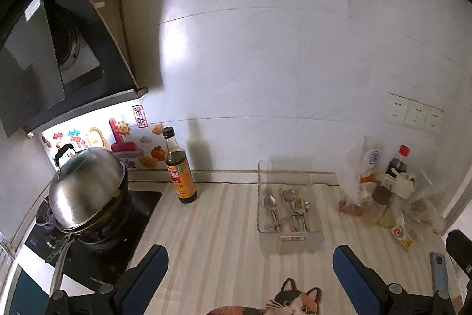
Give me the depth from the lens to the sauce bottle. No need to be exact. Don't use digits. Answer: fifty-two centimetres
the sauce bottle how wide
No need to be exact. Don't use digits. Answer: six centimetres
